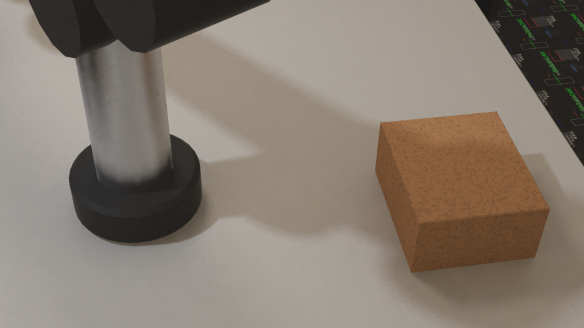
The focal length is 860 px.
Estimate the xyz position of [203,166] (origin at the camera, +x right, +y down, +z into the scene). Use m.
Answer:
(-0.074, 0.002, 0.715)

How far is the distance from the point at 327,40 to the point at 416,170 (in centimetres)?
25.7

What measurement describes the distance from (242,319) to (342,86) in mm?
280

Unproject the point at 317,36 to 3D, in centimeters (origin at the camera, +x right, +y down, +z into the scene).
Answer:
(2.5, -12.7, 85.9)

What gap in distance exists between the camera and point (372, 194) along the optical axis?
694mm

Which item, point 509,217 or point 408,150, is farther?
point 408,150

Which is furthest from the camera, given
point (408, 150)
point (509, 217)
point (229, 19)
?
point (229, 19)

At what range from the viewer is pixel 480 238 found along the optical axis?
0.62m

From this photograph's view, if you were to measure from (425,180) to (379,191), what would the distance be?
7.4cm

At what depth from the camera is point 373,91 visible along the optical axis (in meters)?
0.79

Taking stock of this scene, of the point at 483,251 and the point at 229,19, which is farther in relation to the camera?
the point at 229,19

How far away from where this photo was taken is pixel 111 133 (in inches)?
23.66

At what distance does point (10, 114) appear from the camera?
76.1cm

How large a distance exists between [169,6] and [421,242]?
10.84 inches

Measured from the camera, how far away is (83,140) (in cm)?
73.6

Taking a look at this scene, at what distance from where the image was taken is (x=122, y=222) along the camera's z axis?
63.1cm

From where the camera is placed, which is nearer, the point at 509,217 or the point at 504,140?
the point at 509,217

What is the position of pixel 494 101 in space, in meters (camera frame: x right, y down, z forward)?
(0.184, -0.057, 0.787)

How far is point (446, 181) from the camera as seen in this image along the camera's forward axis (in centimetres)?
62.9

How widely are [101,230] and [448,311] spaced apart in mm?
261

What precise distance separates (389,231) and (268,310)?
0.12m

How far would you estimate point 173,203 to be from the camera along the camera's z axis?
0.64 m

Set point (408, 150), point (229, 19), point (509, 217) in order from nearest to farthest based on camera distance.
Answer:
point (509, 217), point (408, 150), point (229, 19)
